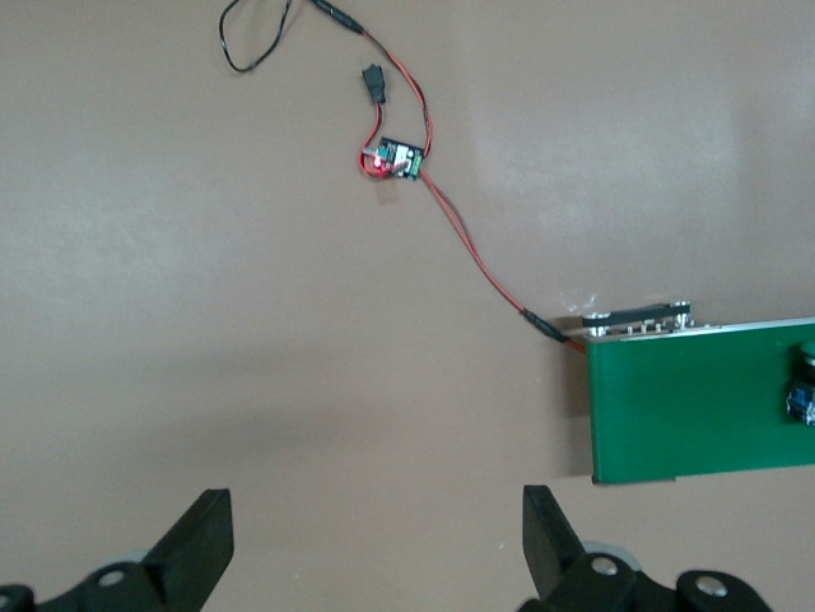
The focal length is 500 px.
### how wide would u say the small circuit board near [397, 156] is
(Unit: inches)
Around 1.4 inches, I'd say.

### From the image, estimate how long the small circuit board near [397, 156] really is. (Unit: inches)
2.0 inches end to end.

### What's the distance to the small circuit board near [397, 156] from the camera position? (Unit: inches)
It's roughly 20.8 inches from the lens.

